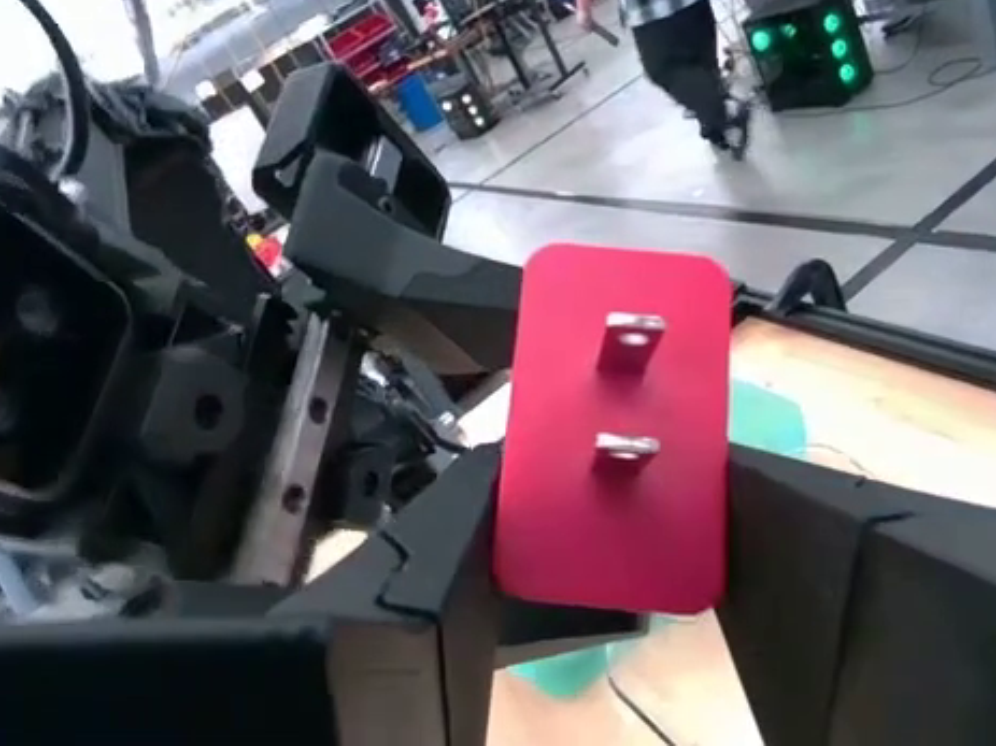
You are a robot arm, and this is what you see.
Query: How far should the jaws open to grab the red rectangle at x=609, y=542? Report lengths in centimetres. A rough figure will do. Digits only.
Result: 3
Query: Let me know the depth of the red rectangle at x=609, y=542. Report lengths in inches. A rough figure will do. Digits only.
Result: 3
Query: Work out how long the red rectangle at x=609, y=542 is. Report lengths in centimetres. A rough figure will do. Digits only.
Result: 4
